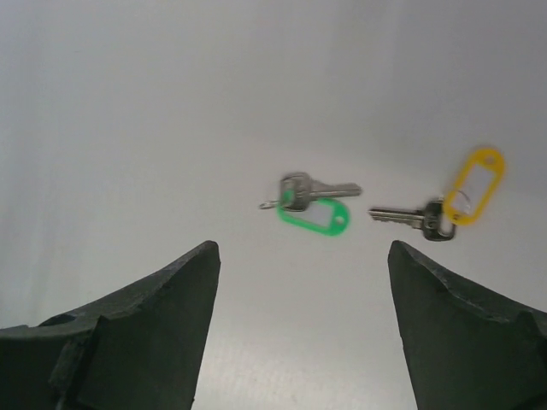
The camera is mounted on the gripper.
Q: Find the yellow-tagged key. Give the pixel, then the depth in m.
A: (455, 204), 0.214 metres
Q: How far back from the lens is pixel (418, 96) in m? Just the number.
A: 0.220
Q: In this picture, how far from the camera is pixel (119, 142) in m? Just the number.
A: 0.285
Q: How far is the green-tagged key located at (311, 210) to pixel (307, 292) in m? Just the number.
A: 0.055
